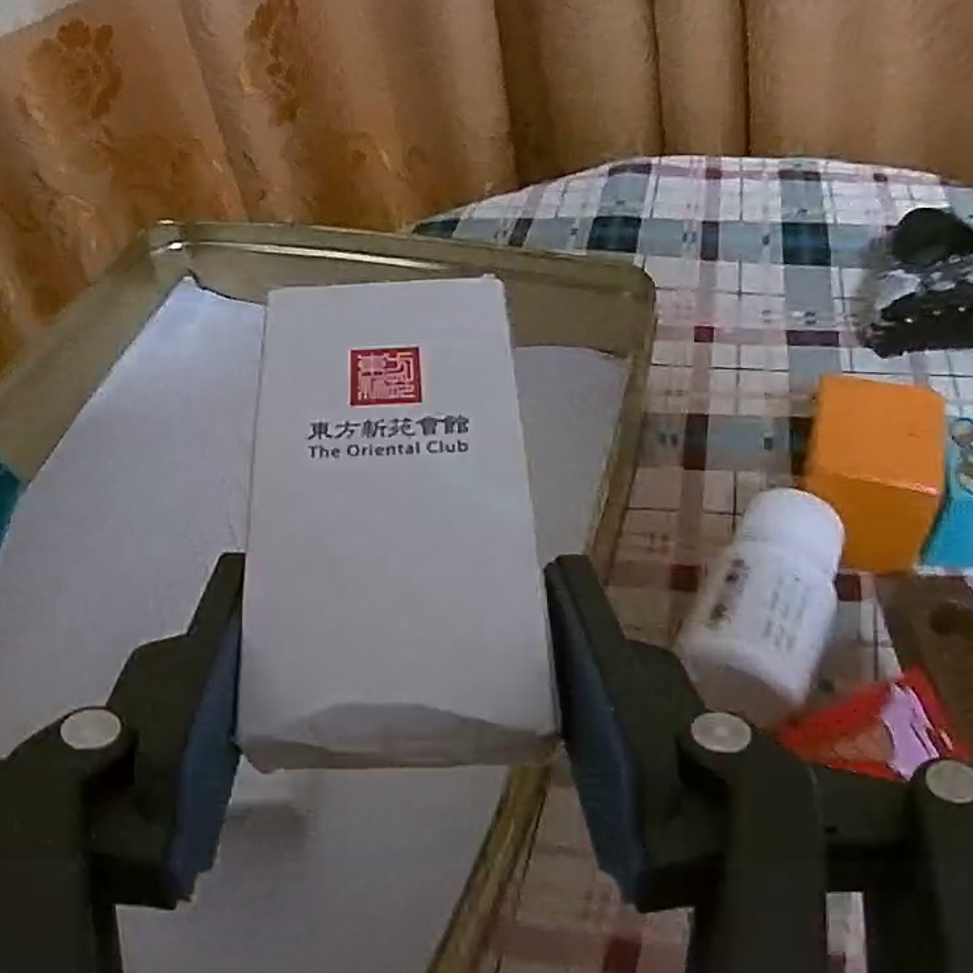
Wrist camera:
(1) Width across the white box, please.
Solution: 3.9 centimeters
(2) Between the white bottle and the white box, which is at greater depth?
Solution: the white bottle
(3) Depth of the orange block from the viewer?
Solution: 18.0 centimeters
